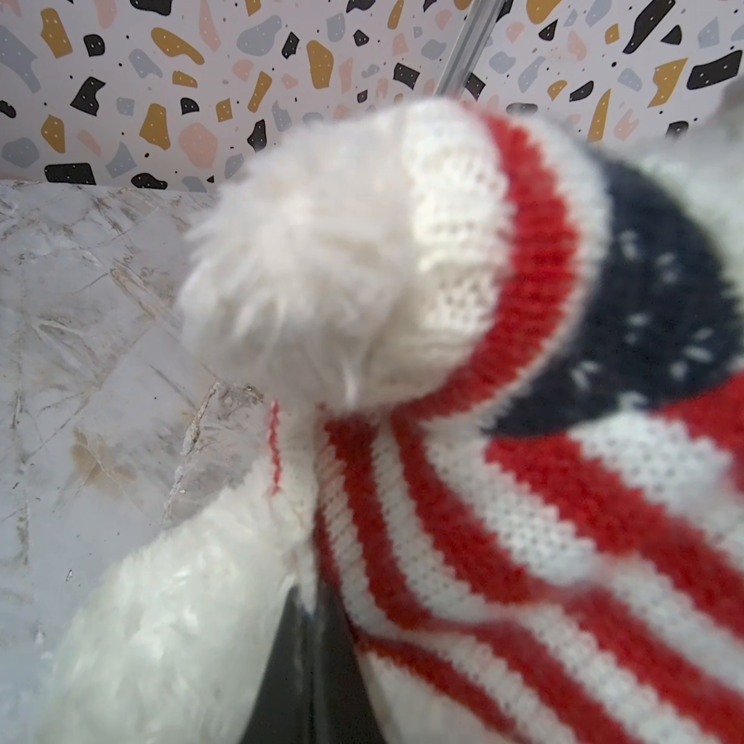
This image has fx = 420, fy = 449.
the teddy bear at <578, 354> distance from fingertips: 7.6 centimeters.
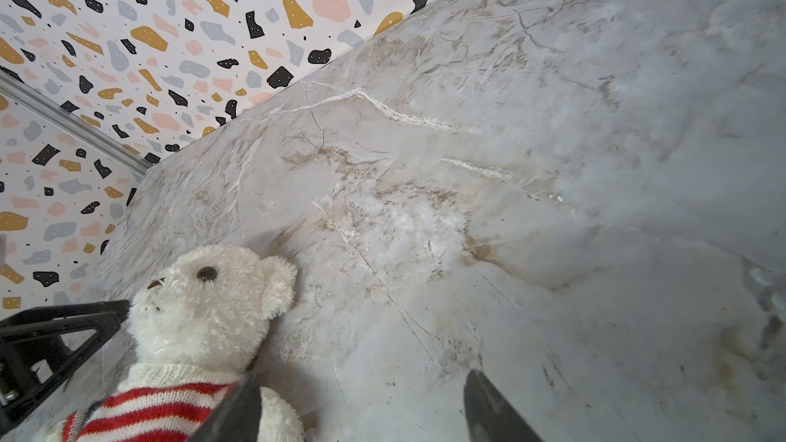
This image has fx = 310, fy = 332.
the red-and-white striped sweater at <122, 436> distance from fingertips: 20.3 centimeters.
